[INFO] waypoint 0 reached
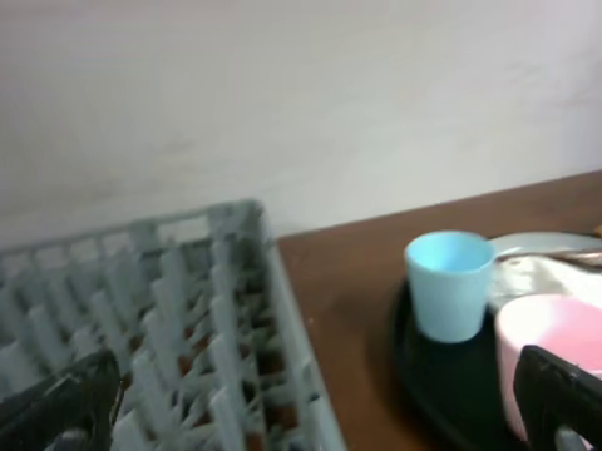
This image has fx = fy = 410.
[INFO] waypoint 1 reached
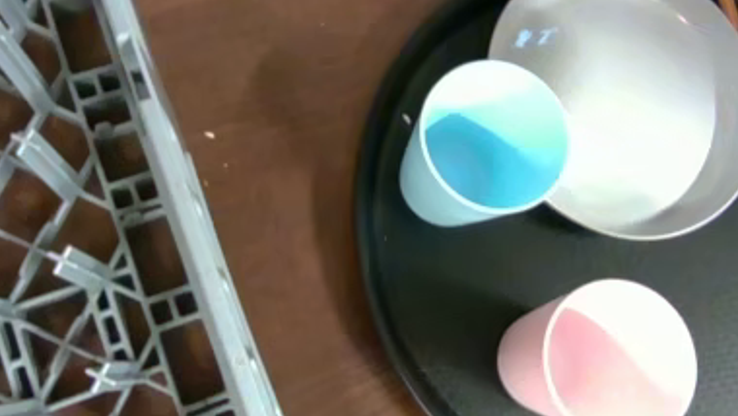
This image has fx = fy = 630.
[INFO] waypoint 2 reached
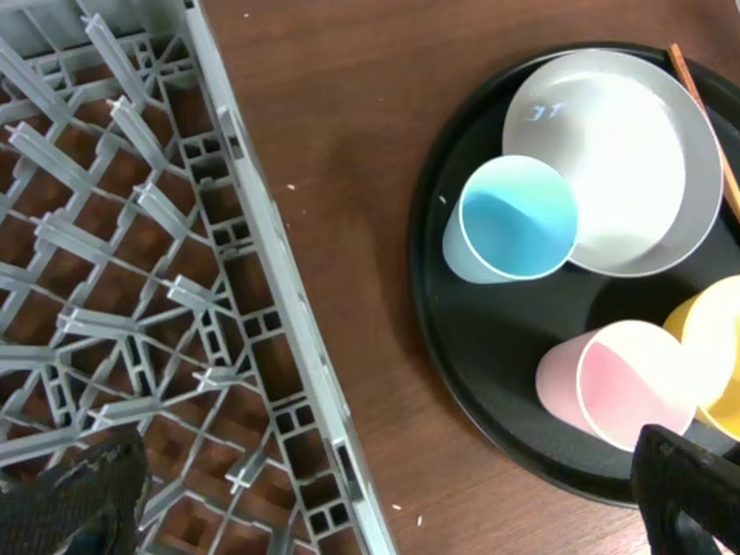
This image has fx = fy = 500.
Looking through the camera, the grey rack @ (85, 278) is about 13.7 in away.
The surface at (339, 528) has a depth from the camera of 12.7 in.
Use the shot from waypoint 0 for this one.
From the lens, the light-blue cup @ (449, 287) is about 13.1 in away.
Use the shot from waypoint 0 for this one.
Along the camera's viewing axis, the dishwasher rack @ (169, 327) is 15.5 in out.
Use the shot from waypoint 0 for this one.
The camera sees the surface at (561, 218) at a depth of 22.4 in.
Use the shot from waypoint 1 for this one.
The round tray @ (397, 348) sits 13.7 in from the camera.
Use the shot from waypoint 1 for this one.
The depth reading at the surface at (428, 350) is 14.4 in.
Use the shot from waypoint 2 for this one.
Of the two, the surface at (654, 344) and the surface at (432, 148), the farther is the surface at (432, 148).
